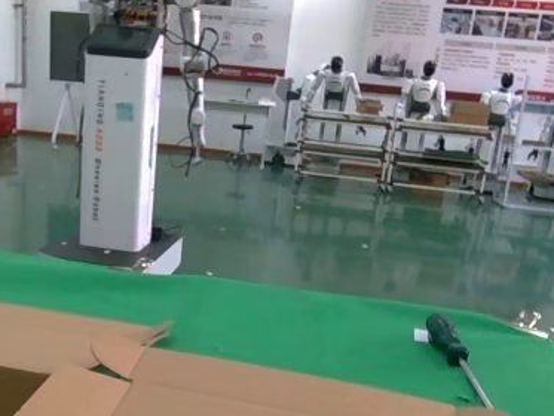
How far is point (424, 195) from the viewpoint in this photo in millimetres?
6025

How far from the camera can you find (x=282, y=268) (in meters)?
3.432

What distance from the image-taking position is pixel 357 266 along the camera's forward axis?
3.623 meters

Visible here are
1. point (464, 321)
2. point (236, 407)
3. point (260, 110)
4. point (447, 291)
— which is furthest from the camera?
point (260, 110)

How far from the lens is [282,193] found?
538.3 centimetres

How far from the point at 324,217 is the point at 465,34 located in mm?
3059

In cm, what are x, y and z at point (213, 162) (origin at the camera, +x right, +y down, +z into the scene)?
(-70.6, -49.0, 643.2)

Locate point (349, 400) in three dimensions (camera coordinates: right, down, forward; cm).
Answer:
(5.4, 14.4, 43.1)

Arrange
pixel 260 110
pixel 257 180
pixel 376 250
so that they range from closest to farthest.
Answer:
pixel 376 250
pixel 257 180
pixel 260 110

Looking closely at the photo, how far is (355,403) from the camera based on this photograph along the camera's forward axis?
42.8 centimetres

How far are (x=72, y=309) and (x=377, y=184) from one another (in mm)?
5840

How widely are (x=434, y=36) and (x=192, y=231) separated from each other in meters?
3.928

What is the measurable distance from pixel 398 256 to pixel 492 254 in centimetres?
75.5

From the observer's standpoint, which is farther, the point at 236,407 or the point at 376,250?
the point at 376,250

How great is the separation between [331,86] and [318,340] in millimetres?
5978

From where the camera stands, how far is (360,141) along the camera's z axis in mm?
6423

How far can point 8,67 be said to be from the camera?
694.6 centimetres

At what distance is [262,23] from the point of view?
259.98 inches

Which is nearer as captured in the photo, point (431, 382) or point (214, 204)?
point (431, 382)

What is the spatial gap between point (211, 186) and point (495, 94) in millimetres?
3011

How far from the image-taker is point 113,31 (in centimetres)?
251.0

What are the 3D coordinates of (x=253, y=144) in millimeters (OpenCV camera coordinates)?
(-278, -700, 6670)

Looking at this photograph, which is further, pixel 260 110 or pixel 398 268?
pixel 260 110
